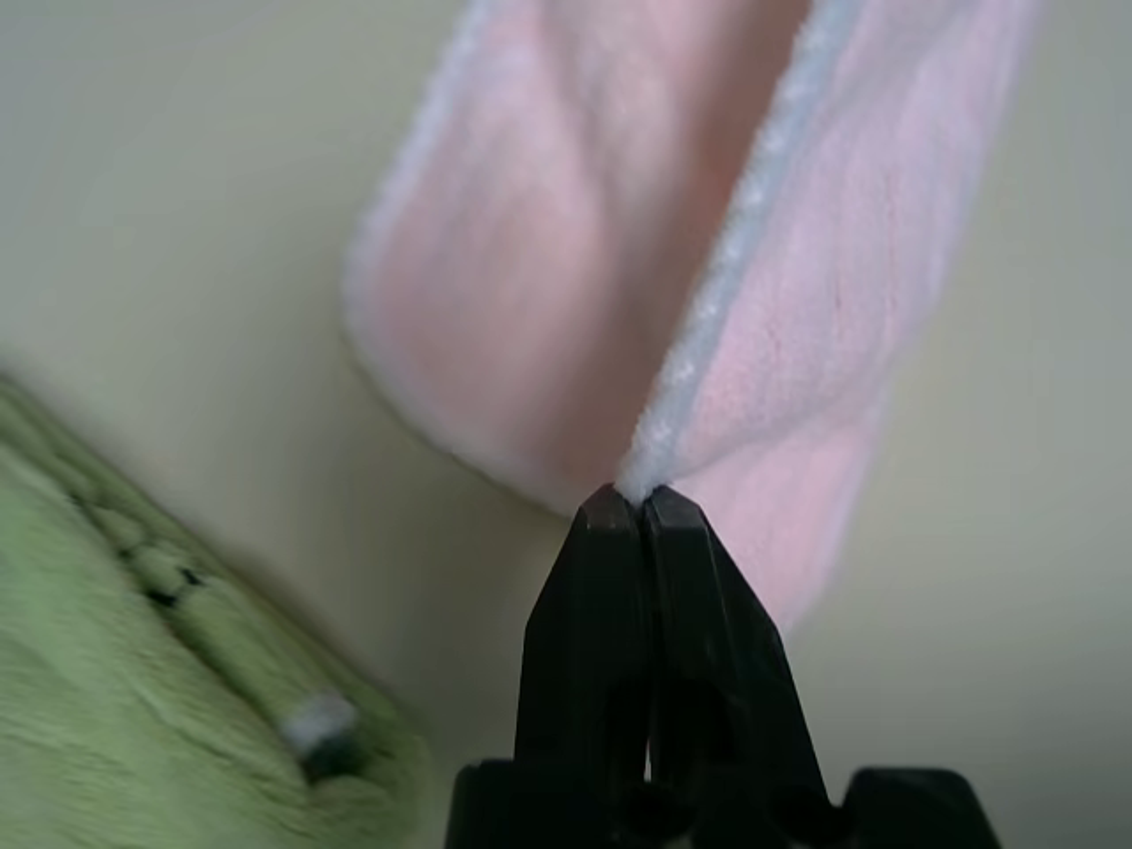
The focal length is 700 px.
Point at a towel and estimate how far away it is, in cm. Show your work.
Location: (655, 246)
Endpoints: (416, 122), (923, 320)
Span in pixels = √((923 - 416)² + (320 - 122)²) = 544 px
Physical span ≈ 15.8 cm
Depth = focal length × physical span / span in pixels = 700 × 15.8 / 544 = 20.3 cm
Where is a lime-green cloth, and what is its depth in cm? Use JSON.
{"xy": [174, 717], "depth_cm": 15.4}
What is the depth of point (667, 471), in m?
0.12
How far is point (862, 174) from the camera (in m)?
0.17
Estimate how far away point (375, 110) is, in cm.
20.8
